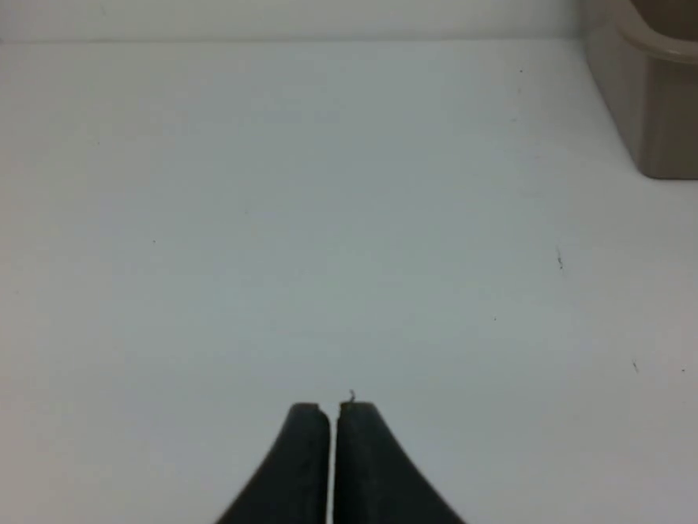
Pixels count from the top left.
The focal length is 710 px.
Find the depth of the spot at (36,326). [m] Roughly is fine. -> Roughly 0.32 m
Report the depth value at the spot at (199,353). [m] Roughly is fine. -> Roughly 0.31 m
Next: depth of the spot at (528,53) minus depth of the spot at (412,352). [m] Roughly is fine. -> Roughly 0.22 m
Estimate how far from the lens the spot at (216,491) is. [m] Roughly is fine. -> Roughly 0.25 m
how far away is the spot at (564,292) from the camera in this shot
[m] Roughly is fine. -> Roughly 0.33 m
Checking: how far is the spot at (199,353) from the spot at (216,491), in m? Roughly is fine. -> Roughly 0.07 m
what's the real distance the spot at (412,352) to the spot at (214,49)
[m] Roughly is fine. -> Roughly 0.33 m
